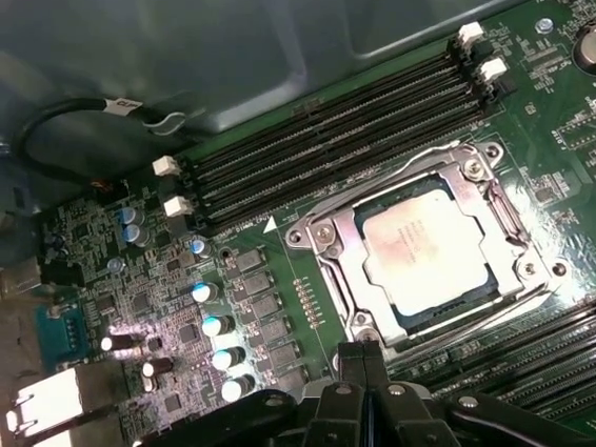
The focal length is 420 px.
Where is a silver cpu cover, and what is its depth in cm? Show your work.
Location: (429, 247)
Opposite edges: (333, 298), (514, 209)
Span in pixels = √((514 − 333)² + (298 − 209)²) = 202 px
Actual span ≈ 8.3 cm
Depth = focal length × actual span ÷ span in pixels = 420 × 8.3 ÷ 202 = 17.3 cm
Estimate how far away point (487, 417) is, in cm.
10.2
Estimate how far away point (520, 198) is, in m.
0.18
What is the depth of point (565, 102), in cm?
18.6
